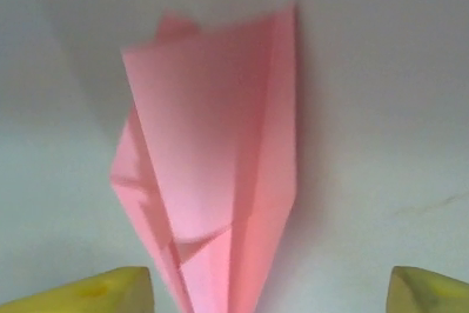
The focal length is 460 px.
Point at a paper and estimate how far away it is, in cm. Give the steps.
Position in the image: (181, 208)
Endpoints: (120, 200), (293, 200)
Size in the image = 293 − 120 = 173 px
Real size ≈ 9.1 cm
Depth = focal length × real size ÷ size in the image = 460 × 9.1 ÷ 173 = 24.2 cm
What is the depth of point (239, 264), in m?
0.244
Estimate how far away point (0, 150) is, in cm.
40.0
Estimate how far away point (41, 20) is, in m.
0.361
